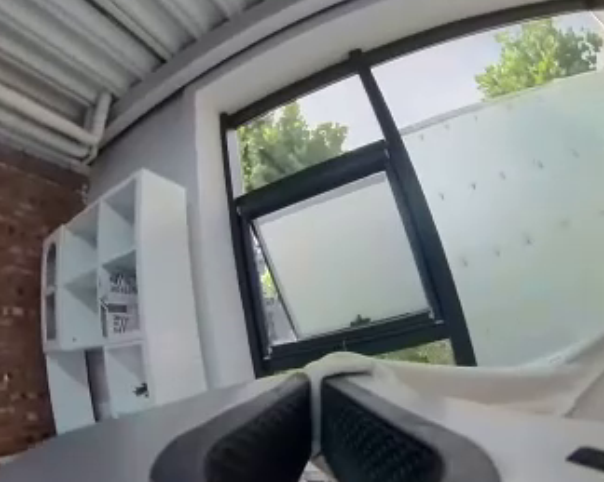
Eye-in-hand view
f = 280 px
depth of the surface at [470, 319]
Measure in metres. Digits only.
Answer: 1.065
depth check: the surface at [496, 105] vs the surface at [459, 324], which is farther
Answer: surface at [496, 105]
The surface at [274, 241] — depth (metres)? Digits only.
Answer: 1.526
